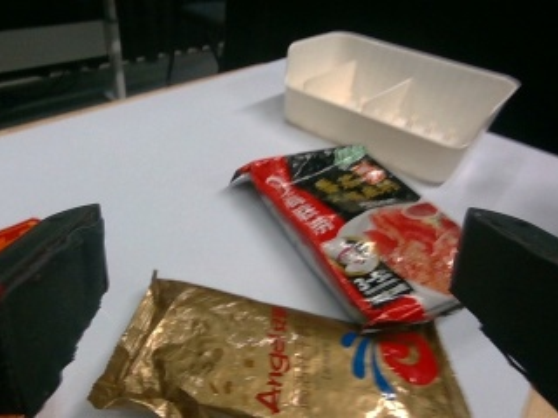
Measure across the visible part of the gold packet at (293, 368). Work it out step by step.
Actual size ≈ 18.9 cm
Edge pixels: (121, 341), (462, 396)
Size in the image = √((462 - 121)² + (396 - 341)²) = 345 px
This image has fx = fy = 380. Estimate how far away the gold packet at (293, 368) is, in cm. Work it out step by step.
Distance from the camera = focal length · actual size / size in the image = 380 · 18.9 / 345 = 20.8 cm
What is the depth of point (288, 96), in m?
0.463
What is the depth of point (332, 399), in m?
0.192
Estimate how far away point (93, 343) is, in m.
0.231
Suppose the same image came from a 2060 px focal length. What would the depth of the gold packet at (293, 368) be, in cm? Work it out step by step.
Distance from the camera = focal length · actual size / size in the image = 2060 · 18.9 / 345 = 112.9 cm
